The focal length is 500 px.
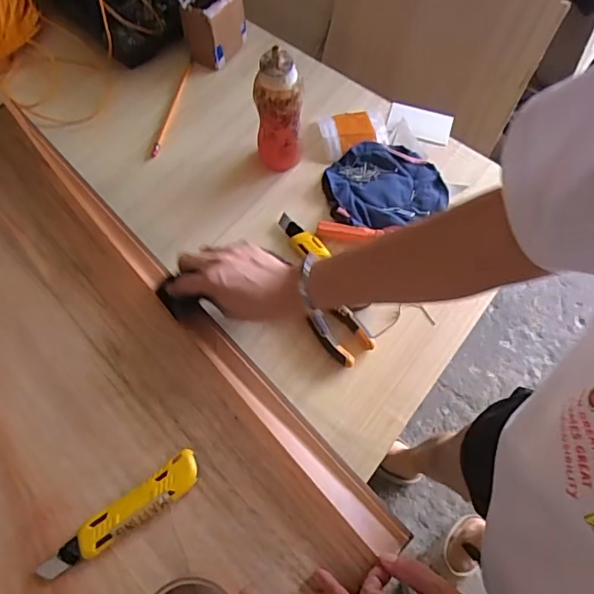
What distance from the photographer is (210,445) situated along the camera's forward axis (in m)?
0.513

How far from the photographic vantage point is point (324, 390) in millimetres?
584

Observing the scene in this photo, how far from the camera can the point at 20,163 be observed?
63.3 cm

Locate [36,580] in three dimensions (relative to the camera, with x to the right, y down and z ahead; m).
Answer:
(-0.241, 0.263, 0.463)

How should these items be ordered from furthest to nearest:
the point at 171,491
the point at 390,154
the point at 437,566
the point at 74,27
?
the point at 437,566
the point at 74,27
the point at 390,154
the point at 171,491

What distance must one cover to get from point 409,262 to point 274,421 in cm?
21.2

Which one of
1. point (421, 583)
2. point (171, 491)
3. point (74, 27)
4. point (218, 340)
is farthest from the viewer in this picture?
point (74, 27)

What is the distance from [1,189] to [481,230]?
565 millimetres

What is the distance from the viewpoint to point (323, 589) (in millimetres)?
459

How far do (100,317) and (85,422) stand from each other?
4.54 inches

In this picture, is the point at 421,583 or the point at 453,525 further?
the point at 453,525

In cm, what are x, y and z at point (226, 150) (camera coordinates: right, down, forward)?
(-10.2, -21.1, 71.9)

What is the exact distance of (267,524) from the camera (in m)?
0.486

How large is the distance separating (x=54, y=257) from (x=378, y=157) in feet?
1.435

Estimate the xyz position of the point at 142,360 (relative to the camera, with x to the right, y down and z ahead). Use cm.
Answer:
(-16.9, 7.0, 54.5)

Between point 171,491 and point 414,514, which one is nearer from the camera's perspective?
point 171,491

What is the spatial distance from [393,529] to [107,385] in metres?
0.328

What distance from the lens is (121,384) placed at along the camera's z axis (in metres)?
0.537

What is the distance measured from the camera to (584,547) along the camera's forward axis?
0.383 metres

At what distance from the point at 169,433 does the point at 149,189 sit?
330 millimetres

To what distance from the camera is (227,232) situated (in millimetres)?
665

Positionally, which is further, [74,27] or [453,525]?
[453,525]

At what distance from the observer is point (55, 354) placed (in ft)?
1.801
